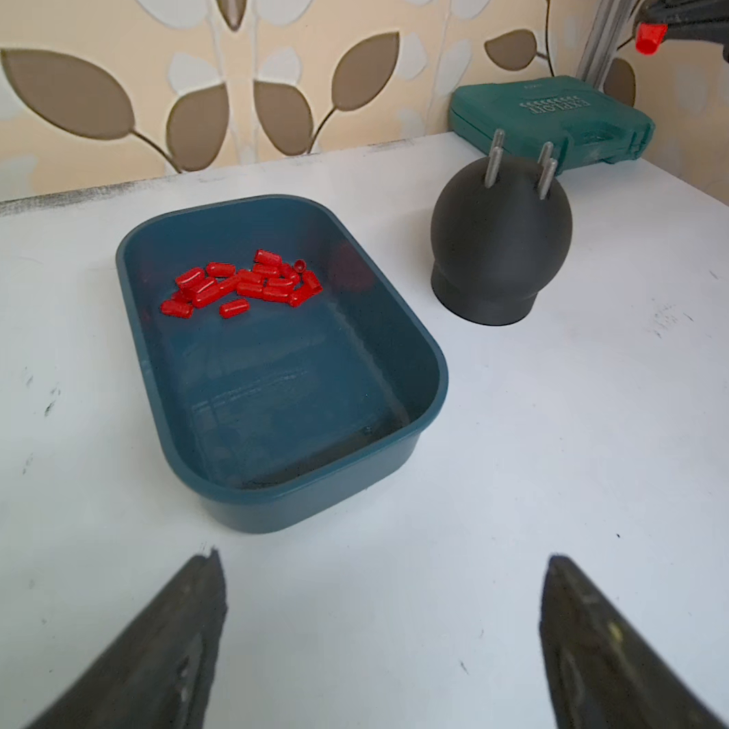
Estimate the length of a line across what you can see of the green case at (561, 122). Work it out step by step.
Actual span ≈ 27.4 cm
Endpoints: (457, 133), (645, 114)
Apparent span = √((645 - 457)² + (133 - 114)²) = 189 px
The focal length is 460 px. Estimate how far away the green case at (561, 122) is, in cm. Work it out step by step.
Distance from the camera = focal length × actual span / apparent span = 460 × 27.4 / 189 = 66.7 cm
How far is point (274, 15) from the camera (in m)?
0.504
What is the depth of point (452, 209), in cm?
37.3
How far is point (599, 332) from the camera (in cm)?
41.4
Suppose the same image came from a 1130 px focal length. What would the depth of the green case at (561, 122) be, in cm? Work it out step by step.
Distance from the camera = focal length × actual span / apparent span = 1130 × 27.4 / 189 = 163.8 cm
